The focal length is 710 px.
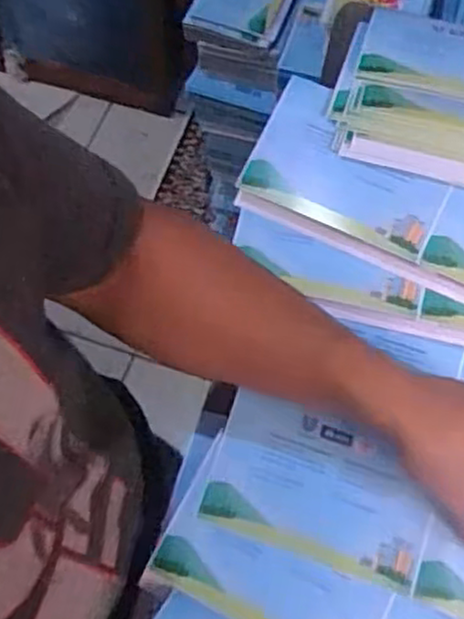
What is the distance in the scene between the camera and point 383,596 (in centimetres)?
47.7

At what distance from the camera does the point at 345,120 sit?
1.800 ft

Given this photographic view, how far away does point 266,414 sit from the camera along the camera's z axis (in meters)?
0.515

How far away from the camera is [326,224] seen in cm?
54.3

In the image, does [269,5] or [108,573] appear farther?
[269,5]

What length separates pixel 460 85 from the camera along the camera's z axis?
52.0 cm

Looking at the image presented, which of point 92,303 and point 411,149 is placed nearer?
point 92,303

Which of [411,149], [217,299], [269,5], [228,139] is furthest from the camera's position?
[228,139]

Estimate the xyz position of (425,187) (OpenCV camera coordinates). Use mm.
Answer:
(147, -92, 525)

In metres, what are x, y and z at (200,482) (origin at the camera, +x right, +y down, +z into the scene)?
(-0.021, 0.120, 0.509)

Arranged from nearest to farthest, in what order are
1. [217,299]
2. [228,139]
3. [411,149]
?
[217,299] → [411,149] → [228,139]

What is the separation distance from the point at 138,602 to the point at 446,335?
0.933 ft

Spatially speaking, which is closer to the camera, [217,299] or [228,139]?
[217,299]

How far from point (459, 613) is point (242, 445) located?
0.179 m

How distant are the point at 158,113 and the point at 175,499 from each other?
1.368 m

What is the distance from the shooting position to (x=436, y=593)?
47.6cm

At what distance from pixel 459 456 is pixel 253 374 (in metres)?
0.134

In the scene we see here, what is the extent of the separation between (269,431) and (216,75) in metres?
0.622

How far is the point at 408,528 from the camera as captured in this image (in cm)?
48.3

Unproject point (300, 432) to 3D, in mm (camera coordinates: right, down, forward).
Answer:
(49, 87, 510)

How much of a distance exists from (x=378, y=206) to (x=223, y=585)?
28.9 centimetres

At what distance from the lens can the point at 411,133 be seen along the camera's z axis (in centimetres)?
53.6

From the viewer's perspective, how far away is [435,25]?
1.877ft
